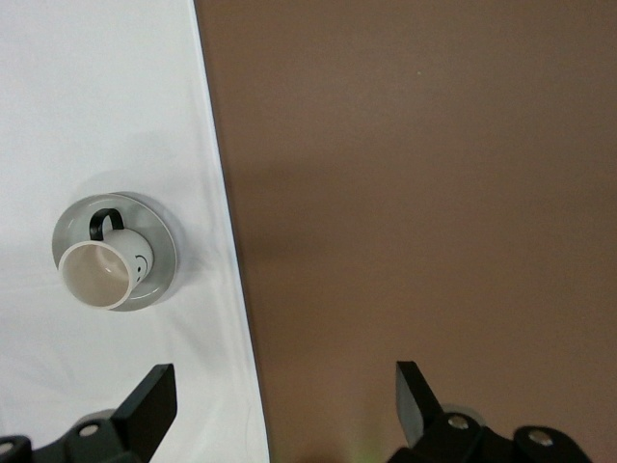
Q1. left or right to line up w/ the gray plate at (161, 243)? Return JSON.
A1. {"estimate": "left"}

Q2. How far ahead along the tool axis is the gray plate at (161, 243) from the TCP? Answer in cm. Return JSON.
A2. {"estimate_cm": 39.5}

